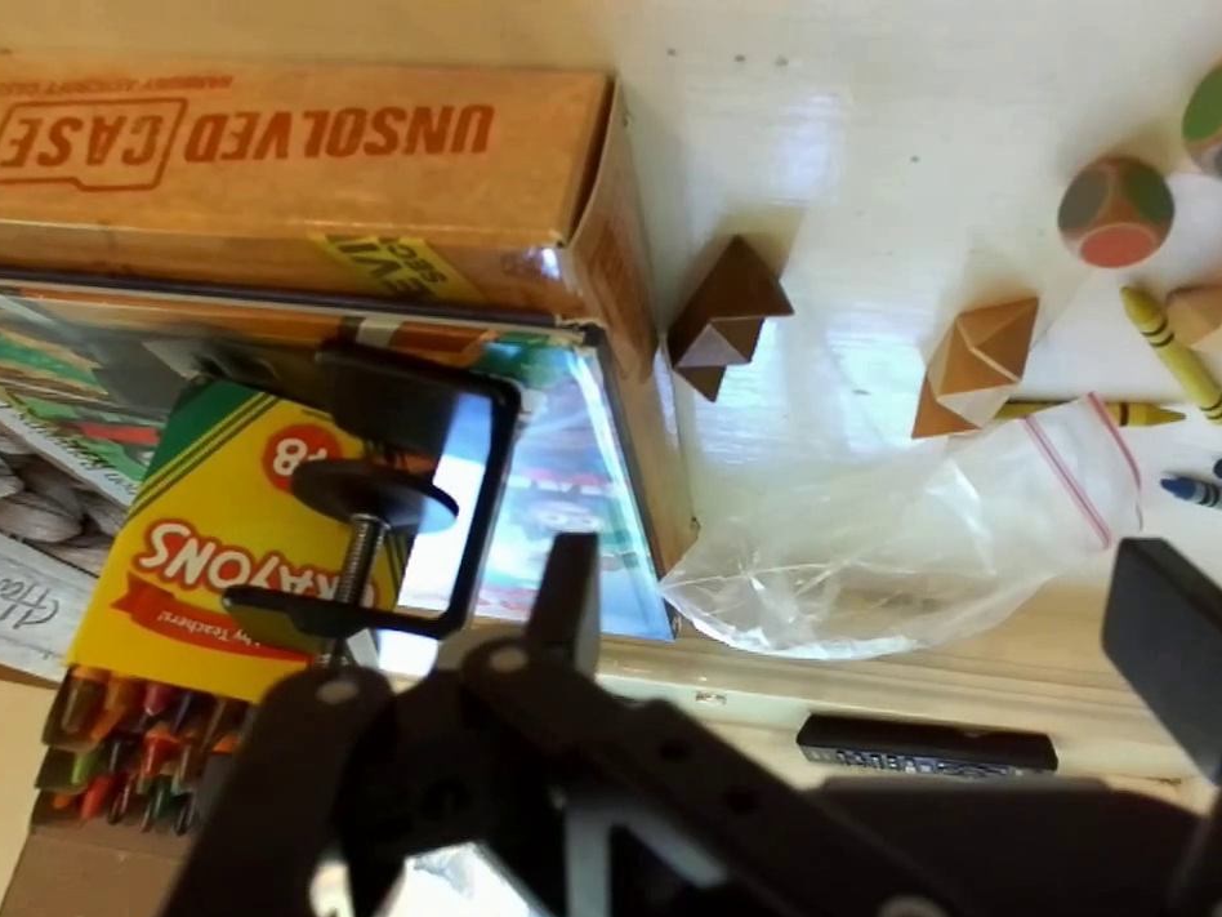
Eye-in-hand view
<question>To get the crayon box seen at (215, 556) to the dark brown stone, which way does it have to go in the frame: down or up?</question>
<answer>Up.</answer>
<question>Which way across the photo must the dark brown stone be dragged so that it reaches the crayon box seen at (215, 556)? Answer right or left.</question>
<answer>Left.</answer>
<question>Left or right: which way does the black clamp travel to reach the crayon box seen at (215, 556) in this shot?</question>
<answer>Left.</answer>
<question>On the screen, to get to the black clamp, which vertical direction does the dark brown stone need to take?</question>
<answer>Down.</answer>
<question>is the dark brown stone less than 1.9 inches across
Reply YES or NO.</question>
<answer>YES.</answer>
